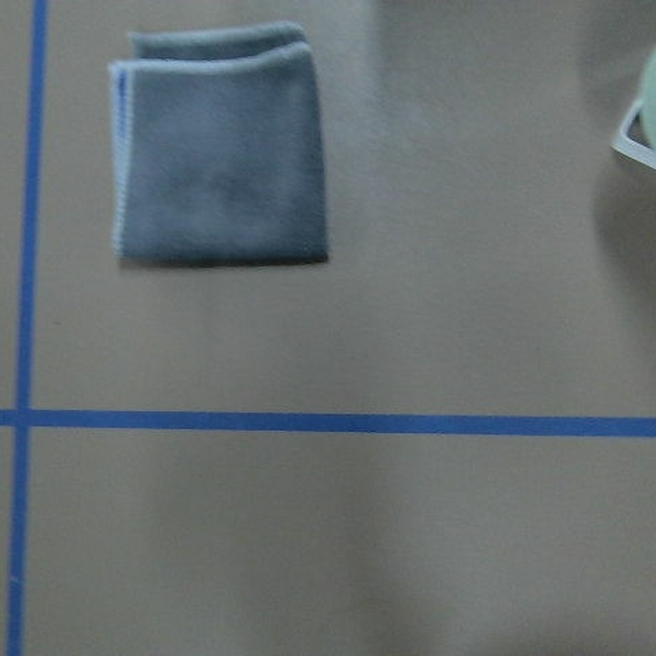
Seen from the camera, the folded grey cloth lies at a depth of 40.0 centimeters.
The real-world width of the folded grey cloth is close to 13.7 centimeters.
